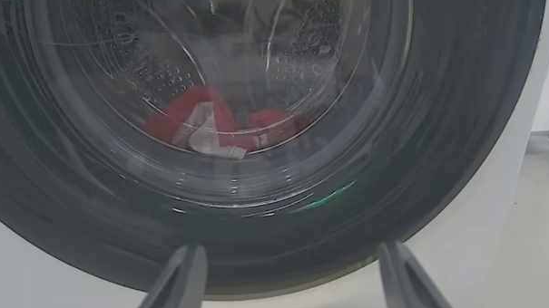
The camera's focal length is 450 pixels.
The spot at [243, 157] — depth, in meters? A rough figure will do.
Depth: 0.45 meters.
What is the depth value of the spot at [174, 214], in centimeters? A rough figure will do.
Looks like 38 centimeters.
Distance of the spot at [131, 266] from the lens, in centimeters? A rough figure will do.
37 centimeters.
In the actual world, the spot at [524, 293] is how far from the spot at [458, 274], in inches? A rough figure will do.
It comes to 12 inches.
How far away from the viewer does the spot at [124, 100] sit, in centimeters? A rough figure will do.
I'd estimate 40 centimeters.
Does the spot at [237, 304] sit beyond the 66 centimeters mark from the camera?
no
